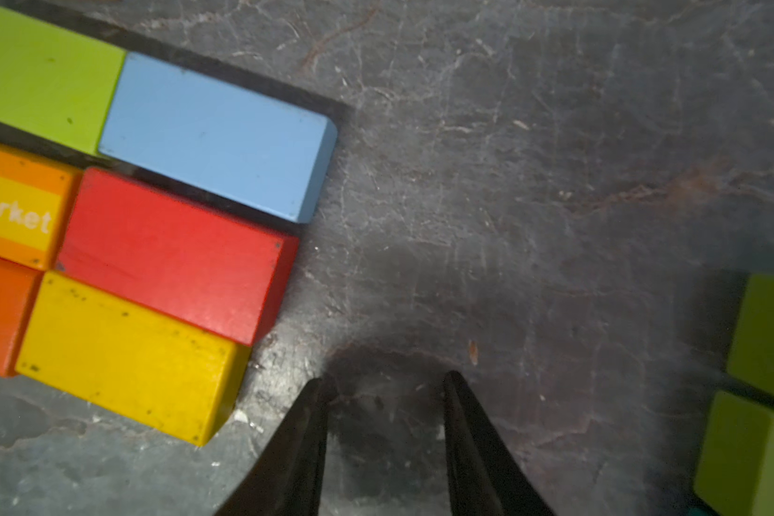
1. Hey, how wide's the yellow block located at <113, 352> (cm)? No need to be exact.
3 cm
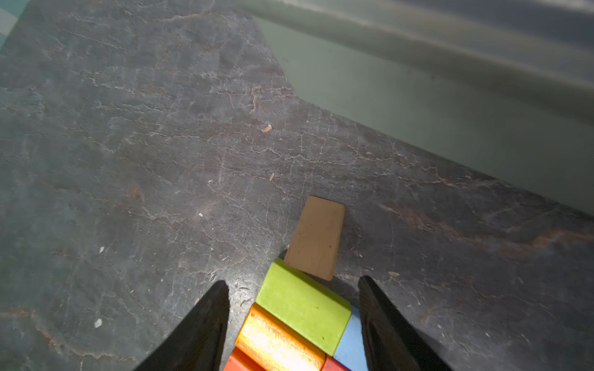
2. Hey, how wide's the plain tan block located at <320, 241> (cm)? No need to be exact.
3 cm
